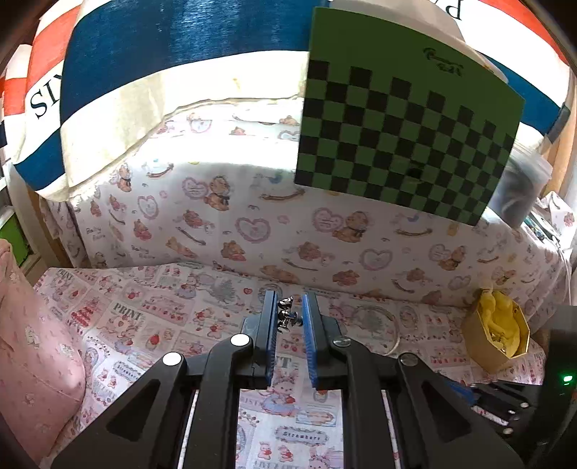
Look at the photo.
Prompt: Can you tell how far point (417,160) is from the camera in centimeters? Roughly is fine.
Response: 13 cm.

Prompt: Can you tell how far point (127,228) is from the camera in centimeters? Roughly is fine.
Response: 25 cm.

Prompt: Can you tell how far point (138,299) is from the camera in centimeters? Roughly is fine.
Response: 22 cm.

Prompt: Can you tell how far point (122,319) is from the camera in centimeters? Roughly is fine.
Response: 20 cm.

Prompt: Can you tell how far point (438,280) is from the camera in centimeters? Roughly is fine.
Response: 22 cm.

